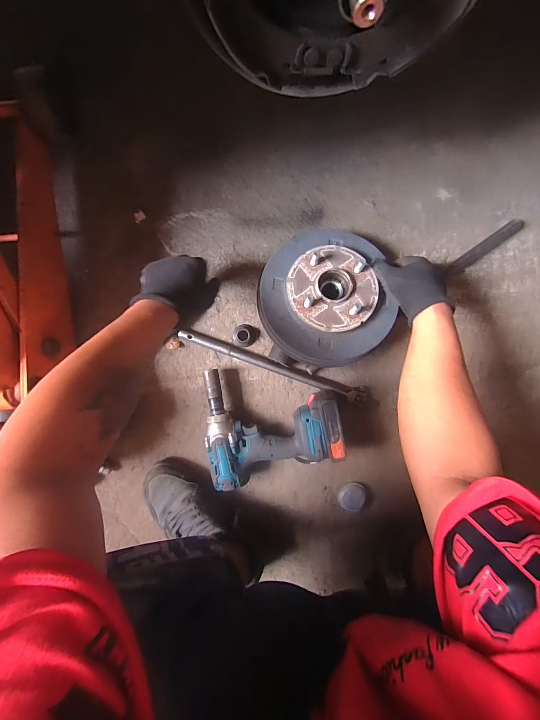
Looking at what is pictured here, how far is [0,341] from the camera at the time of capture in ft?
1.344

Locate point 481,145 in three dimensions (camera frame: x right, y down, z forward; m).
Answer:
(0.394, -0.402, 0.572)

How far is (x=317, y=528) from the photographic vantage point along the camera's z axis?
0.586m

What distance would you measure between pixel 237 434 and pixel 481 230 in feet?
1.899

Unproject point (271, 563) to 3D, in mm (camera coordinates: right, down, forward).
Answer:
(3, 395, 593)

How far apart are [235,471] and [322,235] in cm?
42.6

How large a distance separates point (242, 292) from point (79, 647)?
50.0 centimetres

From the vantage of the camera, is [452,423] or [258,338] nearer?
[452,423]

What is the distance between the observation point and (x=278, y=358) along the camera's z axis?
1.748ft

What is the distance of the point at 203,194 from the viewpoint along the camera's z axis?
0.558 m

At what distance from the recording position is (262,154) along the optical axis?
557 mm

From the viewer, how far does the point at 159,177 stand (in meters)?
0.554

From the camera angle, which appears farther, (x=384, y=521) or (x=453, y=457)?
(x=384, y=521)

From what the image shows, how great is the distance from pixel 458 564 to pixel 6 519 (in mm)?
304

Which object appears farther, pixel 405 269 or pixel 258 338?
pixel 258 338

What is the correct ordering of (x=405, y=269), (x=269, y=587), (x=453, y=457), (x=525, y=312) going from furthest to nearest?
(x=525, y=312) > (x=269, y=587) > (x=405, y=269) > (x=453, y=457)

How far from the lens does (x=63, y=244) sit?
0.538 metres

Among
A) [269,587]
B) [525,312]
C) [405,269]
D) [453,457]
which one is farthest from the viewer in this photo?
[525,312]

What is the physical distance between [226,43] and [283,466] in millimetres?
566

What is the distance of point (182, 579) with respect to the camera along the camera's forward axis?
8.85 inches

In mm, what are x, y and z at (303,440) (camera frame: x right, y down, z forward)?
(55, 134, 507)

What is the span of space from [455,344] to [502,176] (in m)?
0.439

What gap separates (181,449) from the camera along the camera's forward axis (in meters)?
0.577
